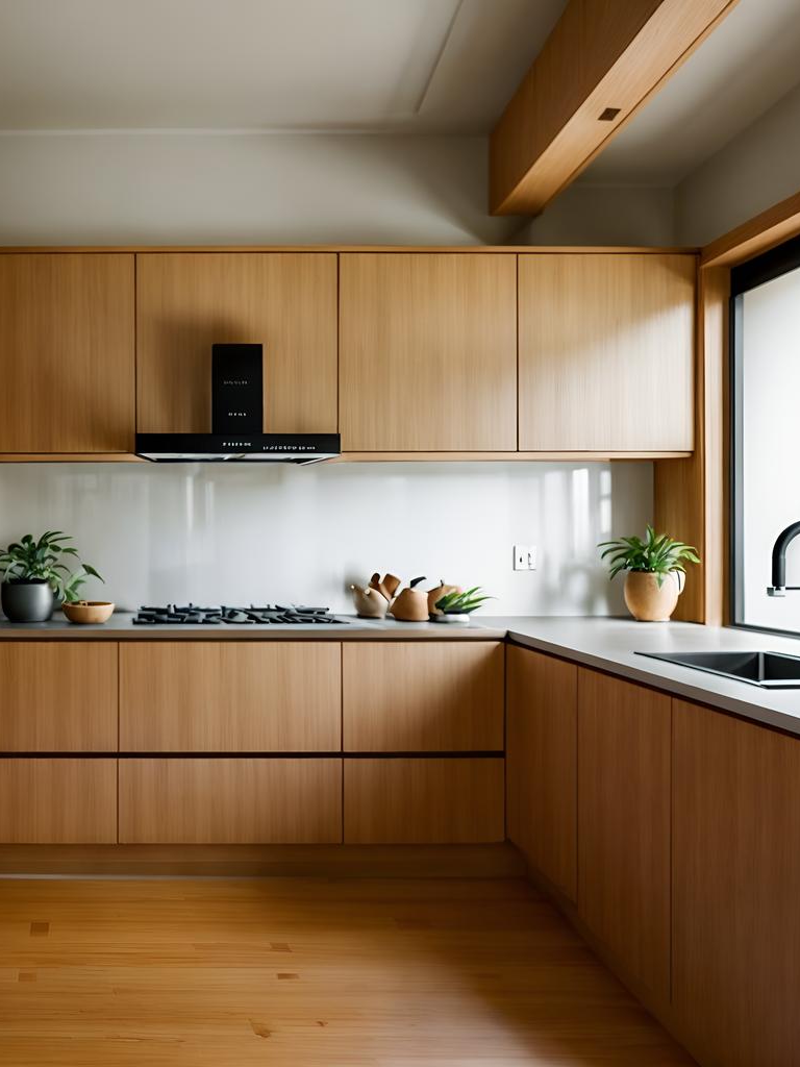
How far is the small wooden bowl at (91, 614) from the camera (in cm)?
311.5
